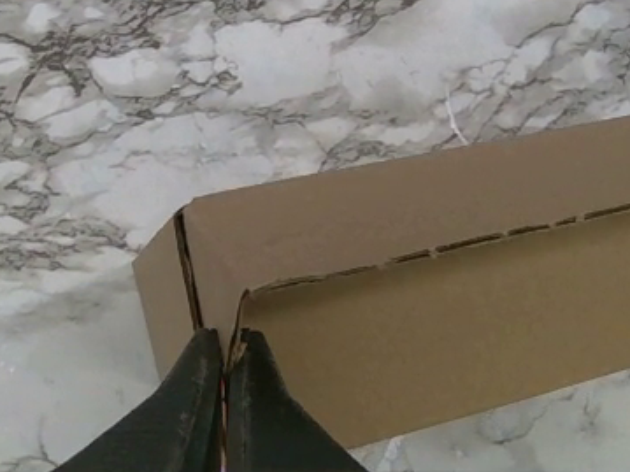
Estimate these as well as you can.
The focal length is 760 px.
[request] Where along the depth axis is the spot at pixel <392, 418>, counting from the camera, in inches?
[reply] 7.5 in.
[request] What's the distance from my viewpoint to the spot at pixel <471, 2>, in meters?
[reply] 0.396 m.
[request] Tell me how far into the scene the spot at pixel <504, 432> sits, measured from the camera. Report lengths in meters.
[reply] 0.386 m.
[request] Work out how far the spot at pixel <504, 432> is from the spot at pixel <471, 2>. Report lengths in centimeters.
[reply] 21.9 cm.
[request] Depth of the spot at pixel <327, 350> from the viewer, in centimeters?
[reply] 18.5 cm.
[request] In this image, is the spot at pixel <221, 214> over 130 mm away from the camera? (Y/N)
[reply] Y.
